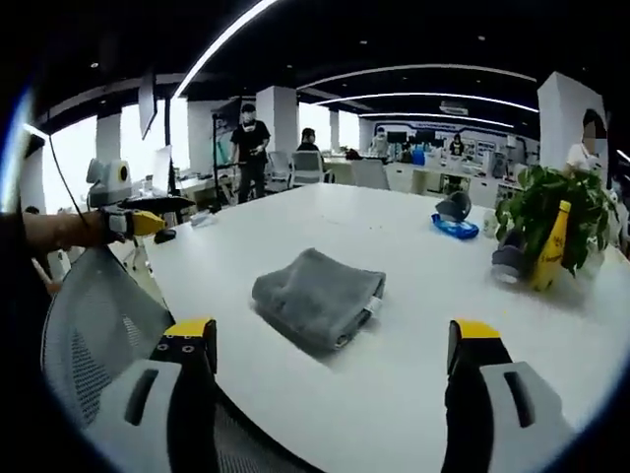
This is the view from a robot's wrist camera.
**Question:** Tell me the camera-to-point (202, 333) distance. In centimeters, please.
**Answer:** About 8.2 cm

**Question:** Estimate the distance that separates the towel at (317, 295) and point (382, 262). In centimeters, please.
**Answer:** About 20.5 cm

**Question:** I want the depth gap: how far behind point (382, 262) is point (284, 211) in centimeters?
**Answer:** About 38.9 cm

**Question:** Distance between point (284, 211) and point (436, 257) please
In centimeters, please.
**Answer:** About 60.5 cm

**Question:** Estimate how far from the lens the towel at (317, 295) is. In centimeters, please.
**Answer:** About 31.0 cm

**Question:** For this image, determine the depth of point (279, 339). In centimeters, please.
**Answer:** About 26.6 cm

